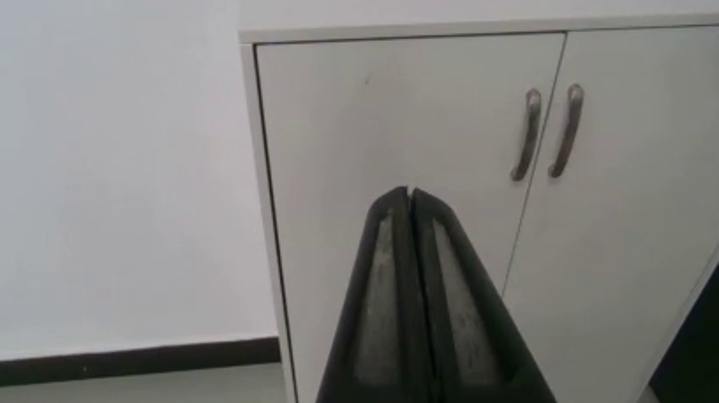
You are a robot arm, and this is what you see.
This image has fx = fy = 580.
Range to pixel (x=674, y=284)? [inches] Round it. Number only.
24
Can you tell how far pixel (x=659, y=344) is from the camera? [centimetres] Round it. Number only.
69
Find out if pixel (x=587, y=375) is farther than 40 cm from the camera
Yes.
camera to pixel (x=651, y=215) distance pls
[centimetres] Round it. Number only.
55
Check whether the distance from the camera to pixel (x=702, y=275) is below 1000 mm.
Yes.
